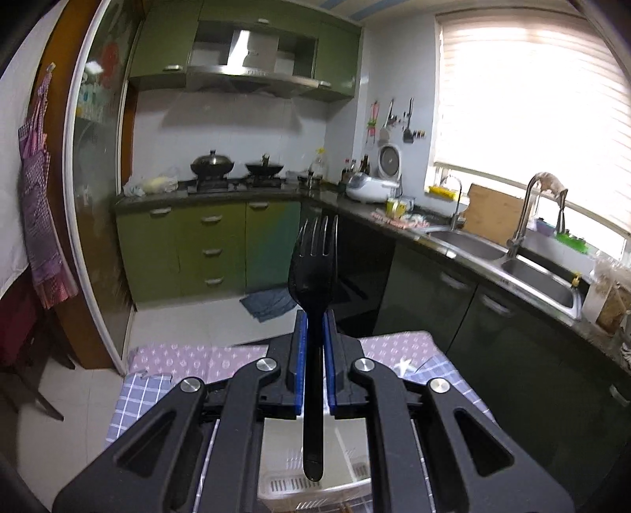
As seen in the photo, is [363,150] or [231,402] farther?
[363,150]

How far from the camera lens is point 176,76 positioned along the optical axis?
1092 millimetres

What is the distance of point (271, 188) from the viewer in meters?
1.674

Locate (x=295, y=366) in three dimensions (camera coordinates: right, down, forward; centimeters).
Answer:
(-0.6, 3.9, 8.2)

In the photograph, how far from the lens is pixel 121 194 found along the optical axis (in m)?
1.234

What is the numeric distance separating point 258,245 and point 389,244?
977mm

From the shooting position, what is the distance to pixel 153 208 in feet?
4.028

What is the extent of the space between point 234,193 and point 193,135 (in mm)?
742

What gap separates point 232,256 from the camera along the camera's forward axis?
1.621 m

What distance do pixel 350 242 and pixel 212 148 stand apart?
53.92 inches

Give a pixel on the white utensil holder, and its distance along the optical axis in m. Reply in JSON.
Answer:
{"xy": [347, 442], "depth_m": 0.256}

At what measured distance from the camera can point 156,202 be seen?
4.015ft

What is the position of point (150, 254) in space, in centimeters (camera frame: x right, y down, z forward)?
(-105.6, -2.8, 131.8)

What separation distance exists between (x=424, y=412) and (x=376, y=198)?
1478mm

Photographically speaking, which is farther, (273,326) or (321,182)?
(321,182)

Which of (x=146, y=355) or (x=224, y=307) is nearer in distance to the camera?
(x=146, y=355)

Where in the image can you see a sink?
[544, 284]

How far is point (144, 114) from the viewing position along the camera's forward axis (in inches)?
51.49

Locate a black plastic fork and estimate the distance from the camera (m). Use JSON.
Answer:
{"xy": [314, 272], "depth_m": 0.137}

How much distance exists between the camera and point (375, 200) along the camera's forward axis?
144.2cm
